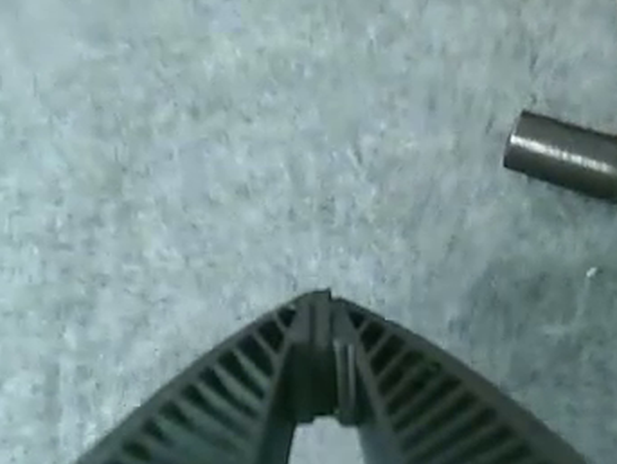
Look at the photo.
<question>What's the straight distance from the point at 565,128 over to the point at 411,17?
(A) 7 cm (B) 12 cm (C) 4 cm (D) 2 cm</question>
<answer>(A)</answer>
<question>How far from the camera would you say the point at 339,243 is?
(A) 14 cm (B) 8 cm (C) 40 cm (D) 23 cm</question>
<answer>(D)</answer>
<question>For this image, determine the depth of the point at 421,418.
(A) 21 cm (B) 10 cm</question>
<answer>(B)</answer>
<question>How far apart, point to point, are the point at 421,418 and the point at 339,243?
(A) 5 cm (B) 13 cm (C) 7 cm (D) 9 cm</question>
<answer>(B)</answer>
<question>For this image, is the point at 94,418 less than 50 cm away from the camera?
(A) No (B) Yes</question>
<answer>(B)</answer>
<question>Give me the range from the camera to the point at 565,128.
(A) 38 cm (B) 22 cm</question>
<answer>(B)</answer>
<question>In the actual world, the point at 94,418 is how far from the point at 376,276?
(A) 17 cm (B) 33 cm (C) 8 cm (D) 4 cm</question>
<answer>(C)</answer>
